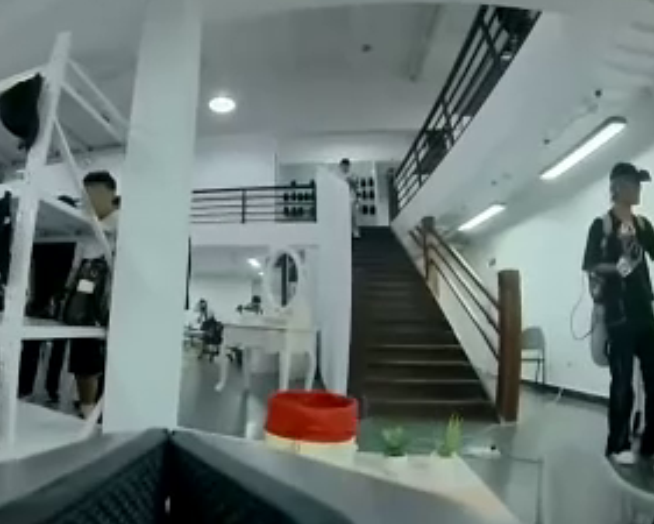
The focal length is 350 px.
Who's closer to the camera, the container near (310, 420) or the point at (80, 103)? The container near (310, 420)
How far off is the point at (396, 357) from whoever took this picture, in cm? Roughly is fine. 377 centimeters
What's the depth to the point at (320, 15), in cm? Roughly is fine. 516 centimeters
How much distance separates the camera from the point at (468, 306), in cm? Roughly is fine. 430 centimeters
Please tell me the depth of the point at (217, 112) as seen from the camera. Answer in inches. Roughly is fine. 261 inches
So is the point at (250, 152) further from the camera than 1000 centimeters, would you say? Nope
